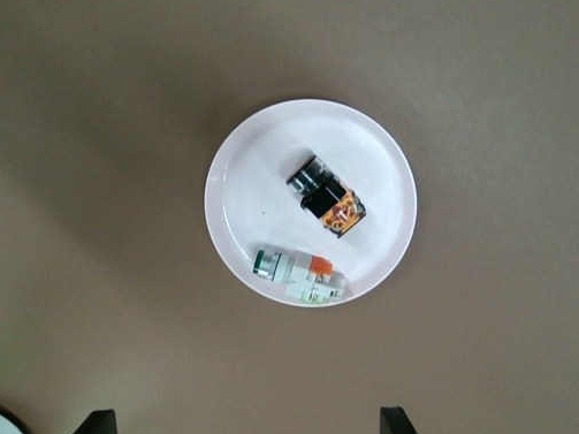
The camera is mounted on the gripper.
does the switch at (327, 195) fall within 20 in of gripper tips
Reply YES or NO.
YES
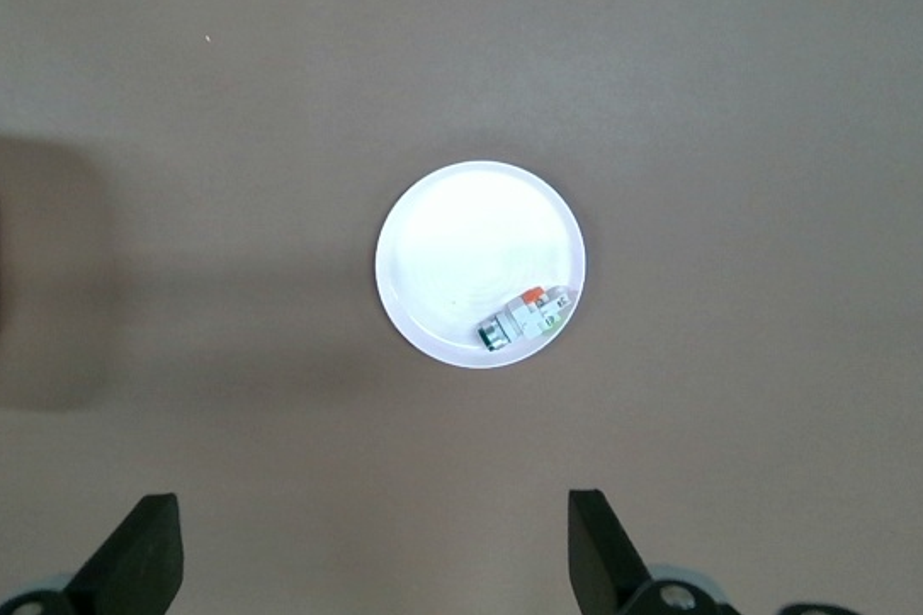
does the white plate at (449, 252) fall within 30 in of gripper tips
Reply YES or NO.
YES
